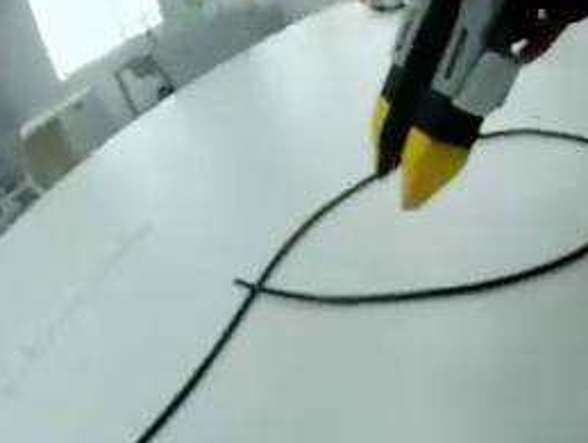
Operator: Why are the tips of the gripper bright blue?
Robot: The gripper's tips are actually yellow, not blue.
Operator: What's the z-distance of the spot at pixel (189, 226) from the camera?
Robot: 576 mm
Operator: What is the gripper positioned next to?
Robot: The gripper is next to a thin dark cable that forms a loop.
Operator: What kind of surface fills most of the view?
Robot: A smooth, white tabletop
Operator: Is the spot at (387, 423) further away from the camera than the spot at pixel (101, 39)?
Robot: no
